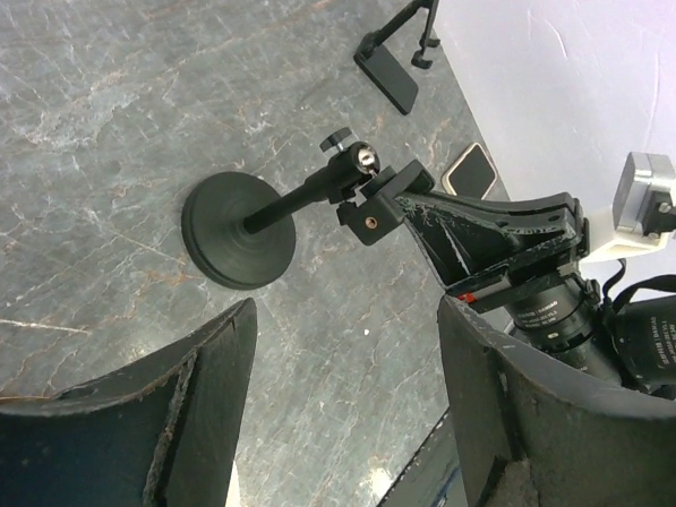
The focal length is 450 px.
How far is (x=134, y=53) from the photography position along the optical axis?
39.4cm

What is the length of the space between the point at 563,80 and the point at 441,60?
20.5 centimetres

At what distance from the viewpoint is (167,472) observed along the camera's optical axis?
0.079 m

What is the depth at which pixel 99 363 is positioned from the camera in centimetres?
32.2

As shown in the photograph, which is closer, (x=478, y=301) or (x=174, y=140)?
(x=478, y=301)

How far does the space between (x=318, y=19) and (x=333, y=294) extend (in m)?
0.360

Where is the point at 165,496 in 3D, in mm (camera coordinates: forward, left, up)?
(78, 30, -43)

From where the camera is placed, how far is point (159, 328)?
0.355 meters

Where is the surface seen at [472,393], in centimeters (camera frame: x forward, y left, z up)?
(10.7, -3.3, -3.4)

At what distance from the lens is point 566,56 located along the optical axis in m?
0.698

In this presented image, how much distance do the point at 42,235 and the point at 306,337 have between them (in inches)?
9.37

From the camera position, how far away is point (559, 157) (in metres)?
0.764

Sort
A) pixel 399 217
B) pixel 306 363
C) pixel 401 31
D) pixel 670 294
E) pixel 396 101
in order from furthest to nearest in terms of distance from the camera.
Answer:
pixel 401 31 > pixel 396 101 > pixel 306 363 > pixel 670 294 > pixel 399 217

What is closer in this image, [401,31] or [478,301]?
[478,301]

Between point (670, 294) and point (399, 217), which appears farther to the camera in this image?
point (670, 294)

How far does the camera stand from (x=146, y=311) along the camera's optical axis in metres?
0.351

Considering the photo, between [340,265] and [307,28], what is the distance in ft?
0.995

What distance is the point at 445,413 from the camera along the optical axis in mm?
552

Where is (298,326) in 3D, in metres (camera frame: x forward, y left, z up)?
(0.441, 0.039, -0.072)

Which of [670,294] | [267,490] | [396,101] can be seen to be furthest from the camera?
[396,101]

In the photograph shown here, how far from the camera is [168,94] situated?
0.407 metres

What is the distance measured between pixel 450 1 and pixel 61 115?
68.6 cm

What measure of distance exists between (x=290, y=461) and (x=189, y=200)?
0.815 feet
